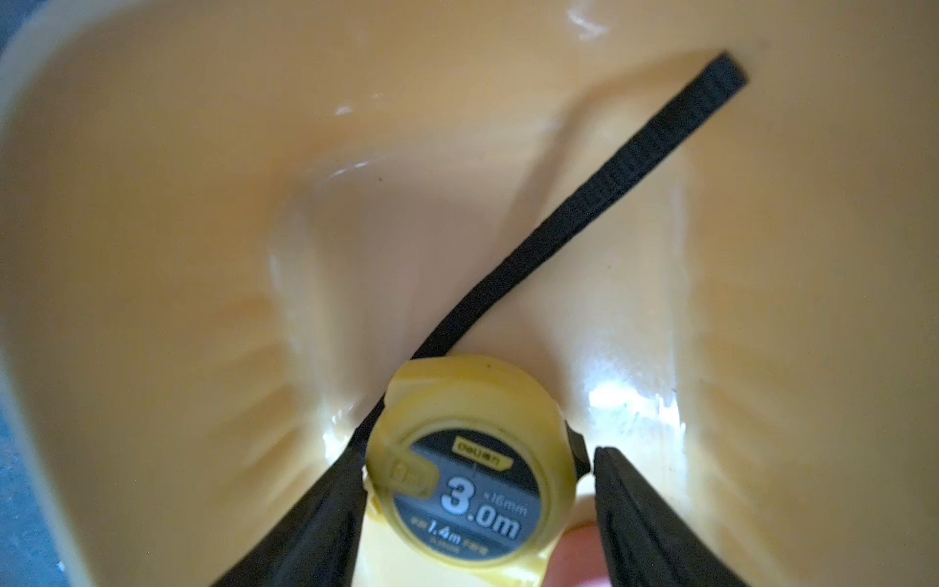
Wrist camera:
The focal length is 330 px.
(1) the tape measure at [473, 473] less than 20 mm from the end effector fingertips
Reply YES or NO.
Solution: YES.
